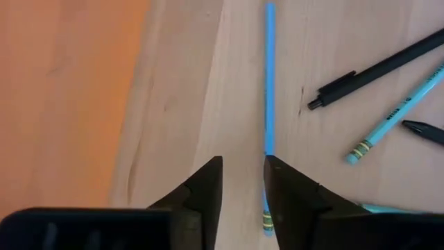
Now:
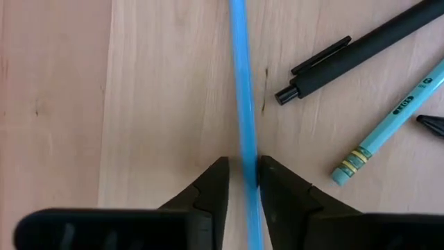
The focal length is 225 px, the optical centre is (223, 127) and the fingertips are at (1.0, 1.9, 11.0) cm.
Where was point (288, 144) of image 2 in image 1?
[315, 136]
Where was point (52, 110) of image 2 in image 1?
[173, 107]
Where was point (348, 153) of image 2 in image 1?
[357, 144]
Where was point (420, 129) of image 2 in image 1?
[406, 129]
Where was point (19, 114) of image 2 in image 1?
[158, 111]
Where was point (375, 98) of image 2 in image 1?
[374, 109]
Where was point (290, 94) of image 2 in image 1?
[316, 103]
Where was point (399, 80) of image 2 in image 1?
[389, 98]
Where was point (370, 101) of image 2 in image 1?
[370, 110]
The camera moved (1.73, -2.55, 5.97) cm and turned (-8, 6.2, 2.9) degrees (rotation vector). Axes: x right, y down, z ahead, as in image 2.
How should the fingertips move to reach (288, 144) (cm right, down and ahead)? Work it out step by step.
In image 1: (315, 136)
Lens distortion: small
Corrected for the turn = (315, 136) rotated by (8, -6.2, -2.9) degrees = (288, 101)
Parallax in y = 101 - 144 = -43 px
Pixels from centre = 101 - 127 = -26 px
Depth = (focal length × move down - pixels from centre × move ahead) / parallax = (225 × (-2.55) - (-26) × 5.97) / (-43) = (-573.75 - (-155.22)) / (-43) = -418.53 / (-43) = 9.7 cm
Right of the camera = (x - centre x) × depth / focal length = (288 - 223) × 9.7 / 225 = 2.8 cm
Down from the camera = (y - centre y) × depth / focal length = (144 - 127) × 9.7 / 225 = 0.7 cm
From the fingertips = (right, down, depth) - fingertips = (2.8, 0.7, 9.7) - (1.0, 1.9, 11.0) = (1.8, -1.2, -1.3) cm
Between the fingers? maybe
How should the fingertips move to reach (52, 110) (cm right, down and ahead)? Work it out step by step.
In image 1: (173, 107)
Lens distortion: small
Corrected for the turn = (173, 107) rotated by (8, -6.2, -2.9) degrees = (143, 77)
Parallax in x = 143 - 52 = 91 px
Pixels from centre = 143 - 223 = -80 px
Depth = (focal length × move right - pixels from centre × move ahead) / parallax = (225 × 1.73 - (-80) × 5.97) / 91 = (389.25 - (-477.6)) / 91 = 866.85 / 91 = 9.5 cm
Right of the camera ≈ -7.4 cm
Down from the camera ≈ -0.7 cm
From the fingertips = (right, down, depth) - fingertips = (-7.4, -0.7, 9.5) - (1.0, 1.9, 11.0) = (-8.4, -2.6, -1.5) cm
Between the fingers? no
